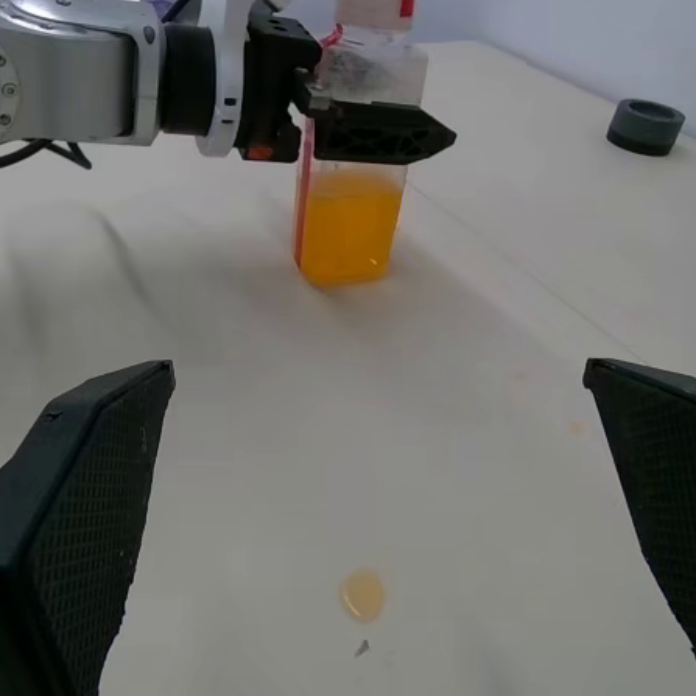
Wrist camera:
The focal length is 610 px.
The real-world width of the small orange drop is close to 1.6 cm.
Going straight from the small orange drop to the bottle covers 19.7 cm.
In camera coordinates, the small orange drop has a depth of 21.7 cm.
